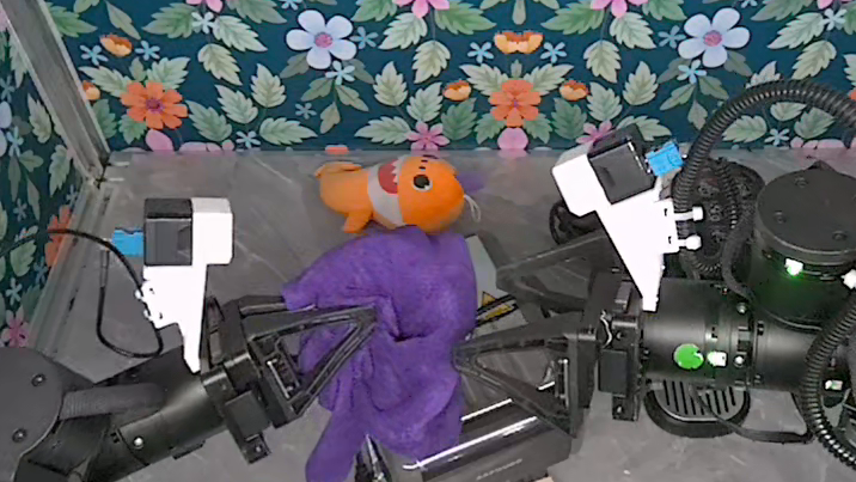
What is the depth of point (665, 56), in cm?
114.3
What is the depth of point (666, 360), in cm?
46.8
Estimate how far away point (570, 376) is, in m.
0.440
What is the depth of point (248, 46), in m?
1.126
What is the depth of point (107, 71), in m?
1.151
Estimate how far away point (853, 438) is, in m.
0.419
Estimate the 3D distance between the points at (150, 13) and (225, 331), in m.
0.729
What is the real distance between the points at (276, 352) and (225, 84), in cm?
75.1
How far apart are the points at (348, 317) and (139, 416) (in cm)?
12.7
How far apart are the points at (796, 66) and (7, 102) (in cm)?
100.2
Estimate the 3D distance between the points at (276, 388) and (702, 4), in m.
0.797
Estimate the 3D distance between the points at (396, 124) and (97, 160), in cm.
43.2
